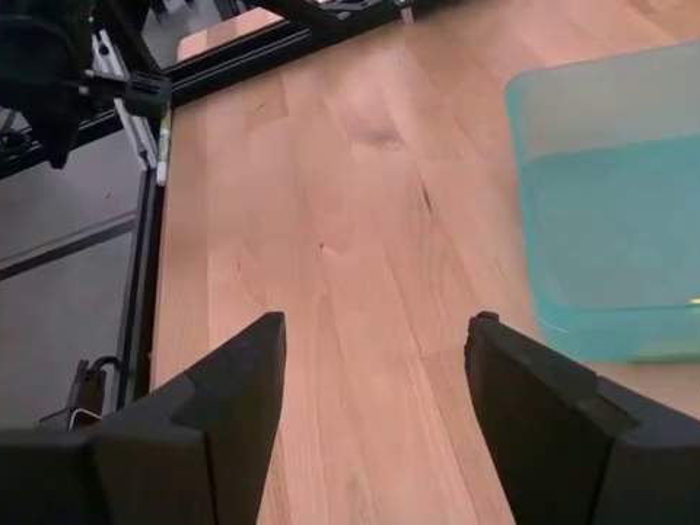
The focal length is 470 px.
### Tell me which way, left or right, the TCP should go for the green tray near (671, 219).
right

### Forward gap along the gripper's pointing direction between gripper tips and the green tray near (671, 219)? Round it.
0.19 m

